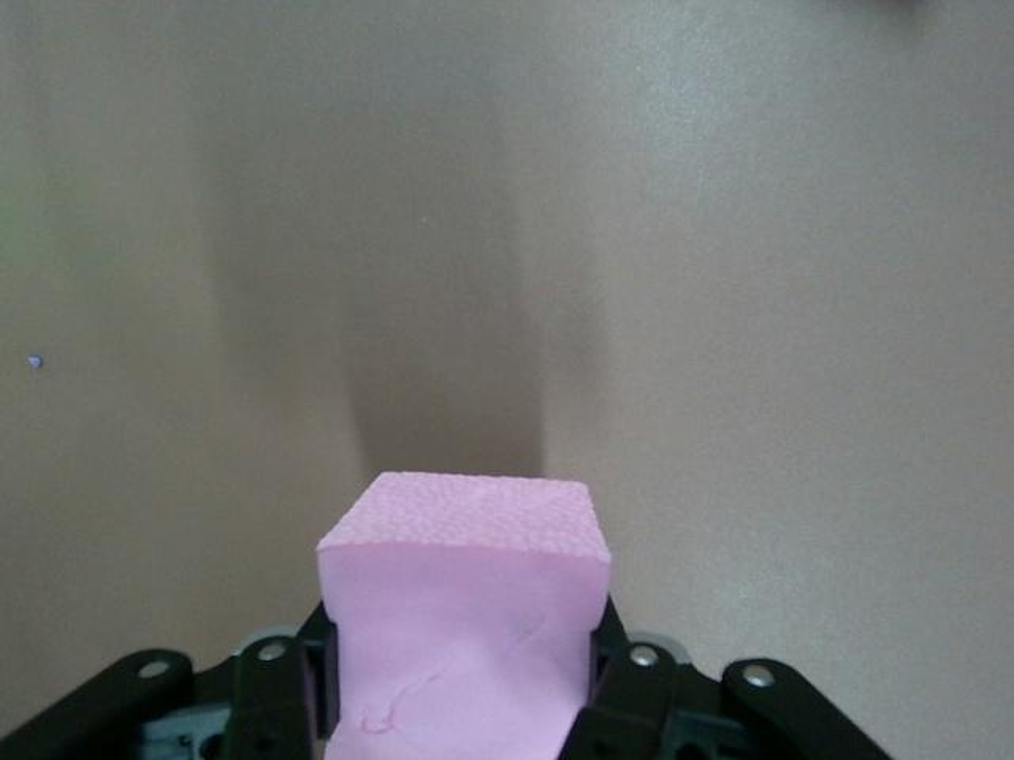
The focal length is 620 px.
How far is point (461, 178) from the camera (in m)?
0.231
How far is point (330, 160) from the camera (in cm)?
23.8
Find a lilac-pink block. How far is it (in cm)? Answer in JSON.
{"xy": [466, 585], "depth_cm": 12.2}
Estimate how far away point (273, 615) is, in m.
0.251
